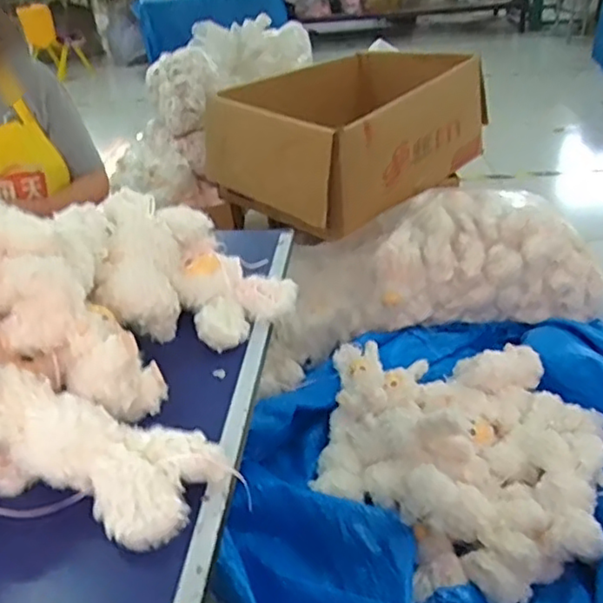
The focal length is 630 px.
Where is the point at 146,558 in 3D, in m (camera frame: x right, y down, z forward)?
(-0.121, 0.201, 0.496)

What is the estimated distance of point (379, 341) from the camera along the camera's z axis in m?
1.48

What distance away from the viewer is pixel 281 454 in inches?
51.50

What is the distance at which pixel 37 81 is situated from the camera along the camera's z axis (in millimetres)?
1216

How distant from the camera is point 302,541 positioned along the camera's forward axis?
1.09m

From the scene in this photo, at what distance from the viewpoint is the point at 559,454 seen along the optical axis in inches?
43.35

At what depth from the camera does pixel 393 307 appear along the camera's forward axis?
4.924 ft

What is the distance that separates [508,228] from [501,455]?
1.835 ft

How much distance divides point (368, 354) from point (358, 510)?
0.39 m

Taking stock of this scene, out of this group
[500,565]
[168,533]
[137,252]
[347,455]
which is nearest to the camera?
[168,533]

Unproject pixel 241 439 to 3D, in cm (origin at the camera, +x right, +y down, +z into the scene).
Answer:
(-5.7, 13.0, 60.1)

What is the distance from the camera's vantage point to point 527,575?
99.1 cm

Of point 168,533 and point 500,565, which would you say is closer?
point 168,533

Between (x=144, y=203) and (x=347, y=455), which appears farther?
(x=347, y=455)

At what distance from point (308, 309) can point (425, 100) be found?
575 mm

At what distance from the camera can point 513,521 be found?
3.337 ft

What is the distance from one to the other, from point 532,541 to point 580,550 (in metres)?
0.07

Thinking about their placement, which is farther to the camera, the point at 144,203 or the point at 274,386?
the point at 274,386

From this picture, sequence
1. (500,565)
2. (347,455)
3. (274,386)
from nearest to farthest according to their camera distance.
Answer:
(500,565), (347,455), (274,386)

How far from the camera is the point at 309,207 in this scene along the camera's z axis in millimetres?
1453

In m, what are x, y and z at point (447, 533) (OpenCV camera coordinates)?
(0.240, 0.379, 1.039)

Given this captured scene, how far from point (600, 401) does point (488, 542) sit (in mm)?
418

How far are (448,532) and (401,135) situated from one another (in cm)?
92.1
